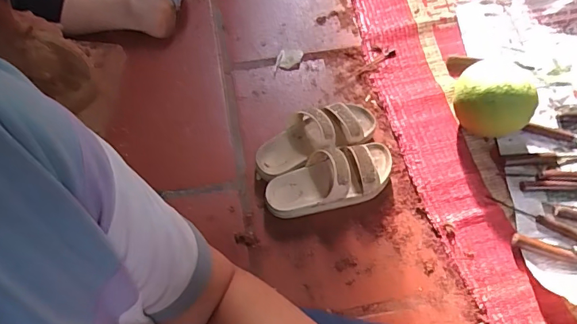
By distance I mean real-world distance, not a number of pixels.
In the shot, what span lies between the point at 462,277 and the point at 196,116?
548mm

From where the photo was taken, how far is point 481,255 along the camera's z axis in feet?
2.379

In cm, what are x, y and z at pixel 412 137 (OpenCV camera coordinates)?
(23.2, -4.7, 83.7)

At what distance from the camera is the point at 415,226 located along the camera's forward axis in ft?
2.458

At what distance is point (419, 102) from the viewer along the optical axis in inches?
34.36

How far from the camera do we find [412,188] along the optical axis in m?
0.783

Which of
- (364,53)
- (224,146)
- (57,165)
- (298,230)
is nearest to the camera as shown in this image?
(57,165)

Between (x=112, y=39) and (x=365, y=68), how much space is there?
20.19 inches

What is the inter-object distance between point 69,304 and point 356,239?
0.572 metres

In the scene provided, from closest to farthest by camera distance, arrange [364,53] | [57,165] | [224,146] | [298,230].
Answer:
1. [57,165]
2. [298,230]
3. [224,146]
4. [364,53]

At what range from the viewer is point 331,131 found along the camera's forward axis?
757mm

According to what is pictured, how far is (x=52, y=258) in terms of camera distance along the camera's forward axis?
20.5 cm

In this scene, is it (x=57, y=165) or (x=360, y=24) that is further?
(x=360, y=24)

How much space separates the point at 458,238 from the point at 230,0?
0.691 m

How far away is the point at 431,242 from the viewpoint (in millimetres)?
736

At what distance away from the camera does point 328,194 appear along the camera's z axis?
73.4 cm

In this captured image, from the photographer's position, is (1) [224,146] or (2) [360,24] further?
(2) [360,24]

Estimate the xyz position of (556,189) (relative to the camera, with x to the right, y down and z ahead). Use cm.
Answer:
(46.7, 4.9, 77.9)

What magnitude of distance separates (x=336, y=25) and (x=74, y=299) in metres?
0.860

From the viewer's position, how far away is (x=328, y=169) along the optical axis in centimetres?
76.5

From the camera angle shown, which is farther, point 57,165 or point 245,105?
point 245,105

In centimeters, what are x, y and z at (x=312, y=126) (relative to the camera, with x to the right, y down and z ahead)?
(4.2, -6.2, 78.7)

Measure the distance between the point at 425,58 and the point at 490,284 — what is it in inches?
18.03
